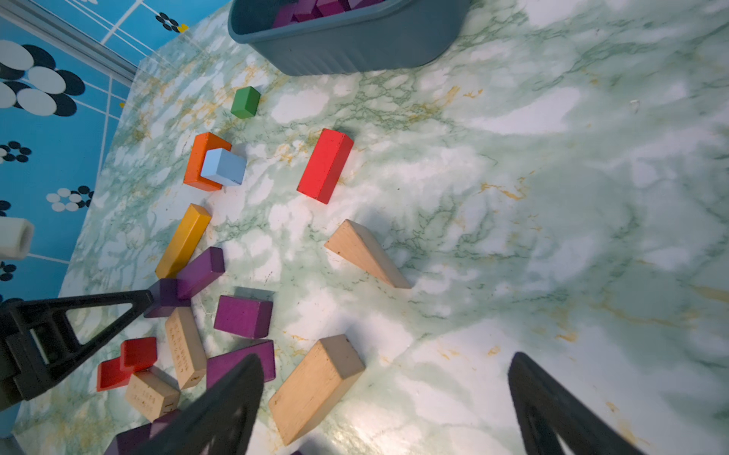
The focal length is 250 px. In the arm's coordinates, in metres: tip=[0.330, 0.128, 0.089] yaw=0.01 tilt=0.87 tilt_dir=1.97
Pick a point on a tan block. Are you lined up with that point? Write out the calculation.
Tan block: pixel (330, 368)
Going straight down, the gripper lands at: (431, 345)
Offset right in the image ≈ -0.057 m
Offset up in the image ≈ -0.013 m
Image right, in the arm's axes = (cos(yaw), sin(yaw)) = (cos(0.01), sin(0.01)) = (1.000, 0.010)
Image up, in the arm's axes = (-sin(yaw), cos(yaw)) = (-0.010, 1.000)
Move = offset right × image right + offset up × image up = -0.057 × (1.000, 0.010) + (-0.013) × (-0.010, 1.000) = (-0.057, -0.014) m
New position = tip + move = (0.330, 0.128) + (-0.057, -0.014) = (0.273, 0.114) m
Length of the move = √((-0.057)² + (-0.014)²) = 0.059 m
Lined up (within 0.02 m)? 0.059 ≥ 0.02, so no
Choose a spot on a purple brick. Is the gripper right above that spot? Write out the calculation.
Purple brick: pixel (241, 316)
Going straight down, the gripper lands at: (431, 345)
Offset right in the image ≈ -0.164 m
Offset up in the image ≈ 0.014 m
Image right, in the arm's axes = (cos(yaw), sin(yaw)) = (cos(0.01), sin(0.01)) = (1.000, 0.010)
Image up, in the arm's axes = (-sin(yaw), cos(yaw)) = (-0.010, 1.000)
Move = offset right × image right + offset up × image up = -0.164 × (1.000, 0.010) + 0.014 × (-0.010, 1.000) = (-0.164, 0.012) m
New position = tip + move = (0.330, 0.128) + (-0.164, 0.012) = (0.166, 0.140) m
Length of the move = √((-0.164)² + 0.012²) = 0.164 m
Lined up (within 0.02 m)? 0.164 ≥ 0.02, so no
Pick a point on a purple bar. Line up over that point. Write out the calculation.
Purple bar: pixel (201, 272)
Going straight down, the gripper lands at: (431, 345)
Offset right in the image ≈ -0.238 m
Offset up in the image ≈ 0.054 m
Image right, in the arm's axes = (cos(yaw), sin(yaw)) = (cos(0.01), sin(0.01)) = (1.000, 0.010)
Image up, in the arm's axes = (-sin(yaw), cos(yaw)) = (-0.010, 1.000)
Move = offset right × image right + offset up × image up = -0.238 × (1.000, 0.010) + 0.054 × (-0.010, 1.000) = (-0.239, 0.052) m
New position = tip + move = (0.330, 0.128) + (-0.239, 0.052) = (0.091, 0.180) m
Length of the move = √((-0.239)² + 0.052²) = 0.245 m
Lined up to begin with (within 0.02 m)? 0.245 ≥ 0.02, so no
